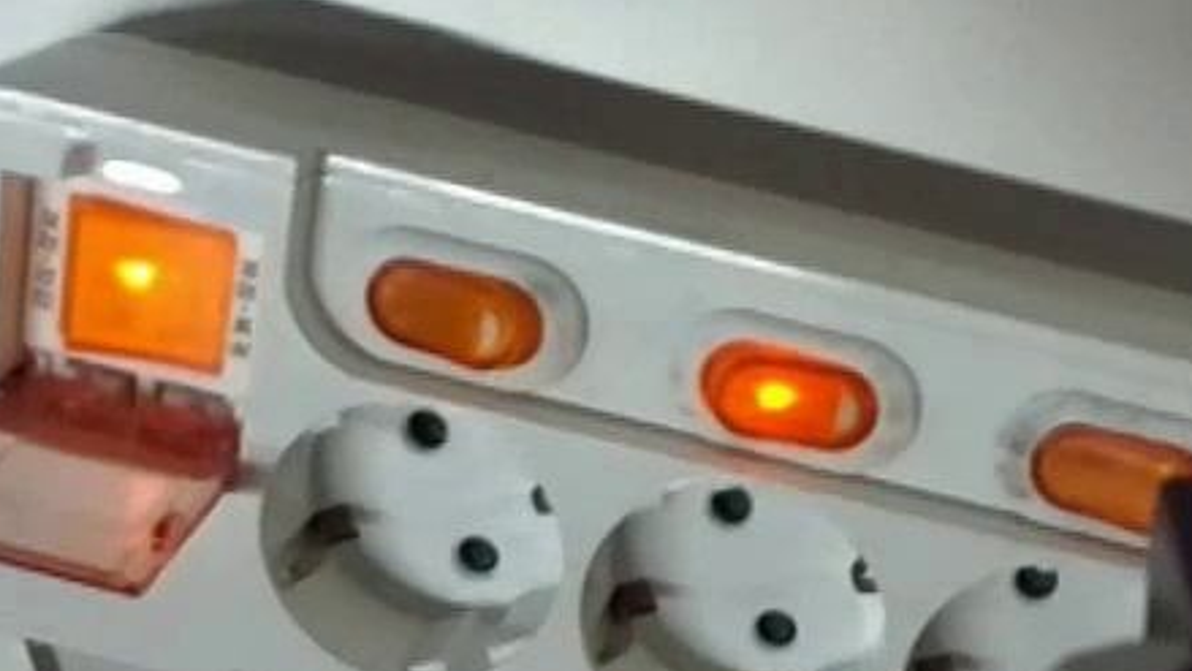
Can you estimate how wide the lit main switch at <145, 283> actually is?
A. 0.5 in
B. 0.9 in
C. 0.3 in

B

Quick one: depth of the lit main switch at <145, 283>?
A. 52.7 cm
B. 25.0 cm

B

